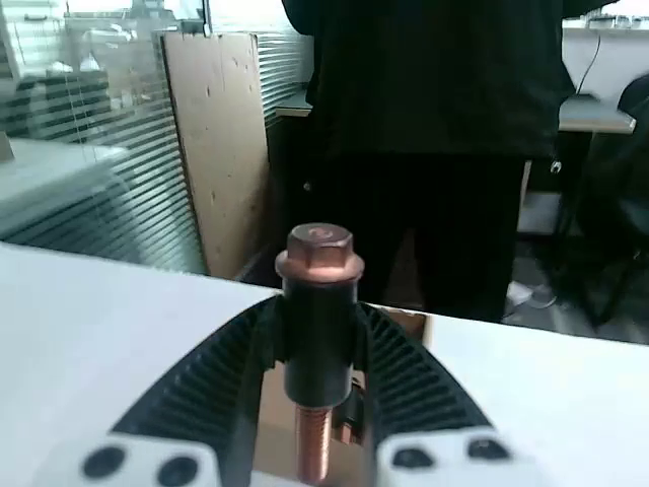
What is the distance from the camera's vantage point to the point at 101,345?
472 mm

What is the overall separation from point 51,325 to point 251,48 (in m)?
1.13

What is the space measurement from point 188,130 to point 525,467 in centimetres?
119.1

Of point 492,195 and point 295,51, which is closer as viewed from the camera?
point 492,195

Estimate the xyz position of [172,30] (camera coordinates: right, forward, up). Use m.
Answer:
(-0.377, 1.078, 0.500)

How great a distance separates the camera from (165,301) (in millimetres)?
538

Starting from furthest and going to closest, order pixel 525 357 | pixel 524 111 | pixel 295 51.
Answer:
pixel 295 51
pixel 524 111
pixel 525 357

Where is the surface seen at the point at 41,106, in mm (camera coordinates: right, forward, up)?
(-521, 815, 245)

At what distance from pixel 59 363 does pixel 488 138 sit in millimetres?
661

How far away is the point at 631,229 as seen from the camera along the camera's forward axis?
148.3 cm

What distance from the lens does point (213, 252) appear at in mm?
1306

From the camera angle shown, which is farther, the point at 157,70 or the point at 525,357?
the point at 157,70

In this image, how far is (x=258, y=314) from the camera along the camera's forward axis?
0.417 feet

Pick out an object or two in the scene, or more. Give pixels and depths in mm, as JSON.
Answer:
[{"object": "copper bolt", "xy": [319, 255], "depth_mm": 120}, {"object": "black sleeve", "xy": [317, 345], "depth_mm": 131}]

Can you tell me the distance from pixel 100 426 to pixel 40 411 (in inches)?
2.50

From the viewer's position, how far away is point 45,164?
846mm

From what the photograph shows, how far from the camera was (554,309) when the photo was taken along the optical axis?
166.1cm

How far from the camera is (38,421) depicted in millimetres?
387
